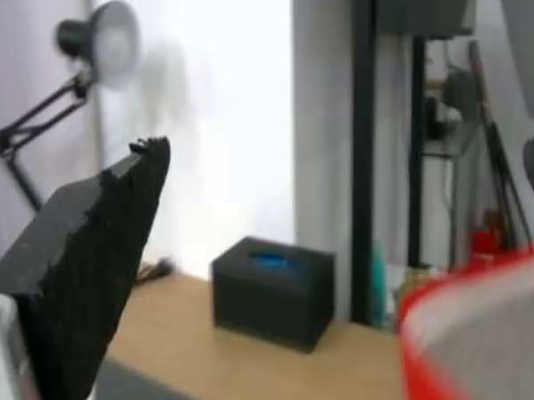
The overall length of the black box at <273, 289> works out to 22 cm.
